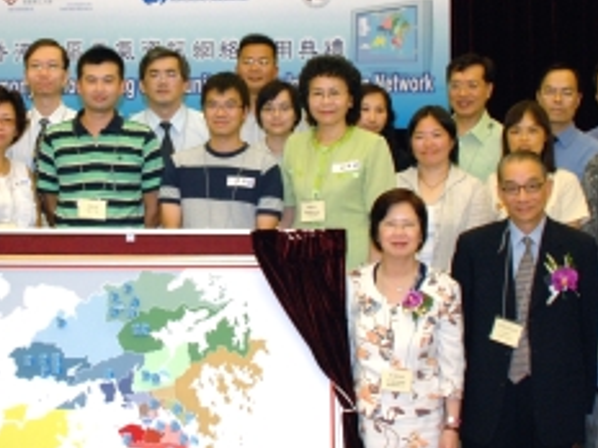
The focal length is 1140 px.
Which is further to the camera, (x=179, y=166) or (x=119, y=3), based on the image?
(x=119, y=3)

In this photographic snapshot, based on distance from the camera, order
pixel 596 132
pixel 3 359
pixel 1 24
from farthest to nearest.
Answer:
pixel 1 24
pixel 596 132
pixel 3 359

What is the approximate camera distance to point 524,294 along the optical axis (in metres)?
3.65

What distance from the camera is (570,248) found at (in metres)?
3.65

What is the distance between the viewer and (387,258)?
357cm

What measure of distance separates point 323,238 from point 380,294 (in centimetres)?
25

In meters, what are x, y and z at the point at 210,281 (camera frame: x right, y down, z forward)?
(-0.27, 0.18, 3.50)

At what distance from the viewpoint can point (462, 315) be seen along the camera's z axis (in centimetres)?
364

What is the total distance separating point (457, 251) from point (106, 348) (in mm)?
1150

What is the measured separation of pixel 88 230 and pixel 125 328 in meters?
0.32

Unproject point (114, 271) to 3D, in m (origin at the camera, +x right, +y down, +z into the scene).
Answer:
(-0.56, 0.15, 3.48)

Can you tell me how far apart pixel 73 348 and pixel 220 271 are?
51 centimetres

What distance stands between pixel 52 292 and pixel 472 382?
4.32 ft

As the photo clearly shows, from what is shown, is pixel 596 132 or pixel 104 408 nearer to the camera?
pixel 104 408

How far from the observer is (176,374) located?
3.49 m

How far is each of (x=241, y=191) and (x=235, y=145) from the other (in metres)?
0.19

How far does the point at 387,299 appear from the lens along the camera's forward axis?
356cm

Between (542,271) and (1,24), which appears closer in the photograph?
(542,271)

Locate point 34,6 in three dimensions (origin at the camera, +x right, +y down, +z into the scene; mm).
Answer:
(-1625, -1346, 6883)

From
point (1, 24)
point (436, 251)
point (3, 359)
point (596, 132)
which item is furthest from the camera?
point (1, 24)

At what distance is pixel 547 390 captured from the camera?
3638mm

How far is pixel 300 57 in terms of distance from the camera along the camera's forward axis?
699 cm

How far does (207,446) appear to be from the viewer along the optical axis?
11.4 ft
